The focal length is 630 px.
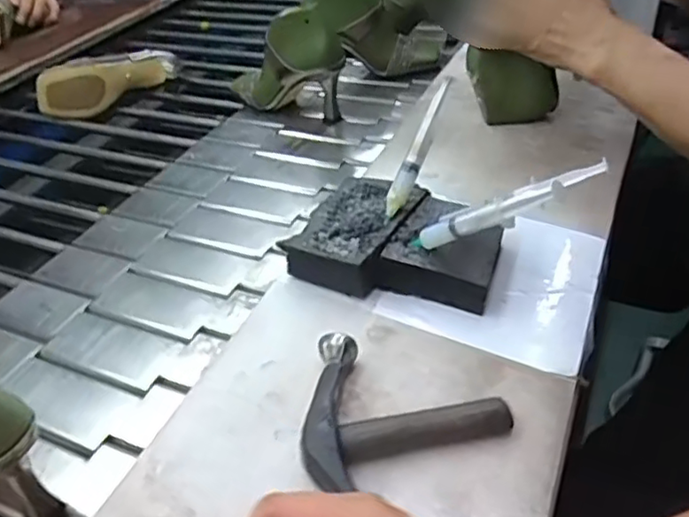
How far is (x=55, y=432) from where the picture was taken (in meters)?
0.503

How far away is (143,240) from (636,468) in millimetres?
665

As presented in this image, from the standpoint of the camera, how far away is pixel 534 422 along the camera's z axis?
0.406m

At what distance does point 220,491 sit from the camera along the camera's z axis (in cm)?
38.6

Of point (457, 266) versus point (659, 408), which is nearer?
point (457, 266)

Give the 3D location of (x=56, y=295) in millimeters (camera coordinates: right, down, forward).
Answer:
(-290, 37, 638)

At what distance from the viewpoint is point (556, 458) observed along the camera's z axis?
0.391m

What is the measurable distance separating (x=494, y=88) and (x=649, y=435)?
18.52 inches

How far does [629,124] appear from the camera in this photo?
666 millimetres

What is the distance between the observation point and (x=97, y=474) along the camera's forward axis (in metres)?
0.469

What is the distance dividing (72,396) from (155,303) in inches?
4.67

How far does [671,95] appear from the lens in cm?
57.2

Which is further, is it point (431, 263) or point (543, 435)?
point (431, 263)

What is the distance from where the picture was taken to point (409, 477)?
1.242 feet

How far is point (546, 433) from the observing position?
1.315 feet

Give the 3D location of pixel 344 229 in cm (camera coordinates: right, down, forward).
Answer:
(0.0, -2.5, 54.2)

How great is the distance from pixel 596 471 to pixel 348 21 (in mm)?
731

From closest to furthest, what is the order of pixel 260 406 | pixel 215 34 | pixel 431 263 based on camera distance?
pixel 260 406
pixel 431 263
pixel 215 34

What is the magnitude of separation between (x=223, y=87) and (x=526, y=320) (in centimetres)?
69.9

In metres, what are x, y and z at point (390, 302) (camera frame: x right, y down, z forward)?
(0.037, 0.035, 0.509)

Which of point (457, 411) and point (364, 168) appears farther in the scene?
point (364, 168)

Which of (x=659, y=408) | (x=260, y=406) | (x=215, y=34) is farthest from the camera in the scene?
(x=215, y=34)

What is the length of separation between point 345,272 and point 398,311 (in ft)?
0.170
